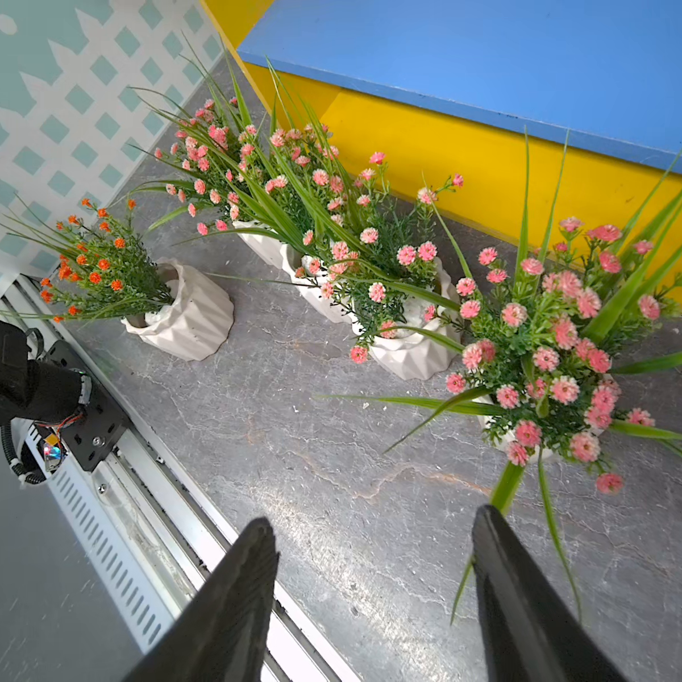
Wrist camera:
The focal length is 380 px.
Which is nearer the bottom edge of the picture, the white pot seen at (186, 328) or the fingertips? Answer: the fingertips
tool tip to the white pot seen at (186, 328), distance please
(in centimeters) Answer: around 36.3 cm
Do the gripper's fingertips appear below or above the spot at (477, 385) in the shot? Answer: below
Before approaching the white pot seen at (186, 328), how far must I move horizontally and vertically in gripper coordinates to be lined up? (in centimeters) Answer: left by 19.0 cm and down by 8.9 cm
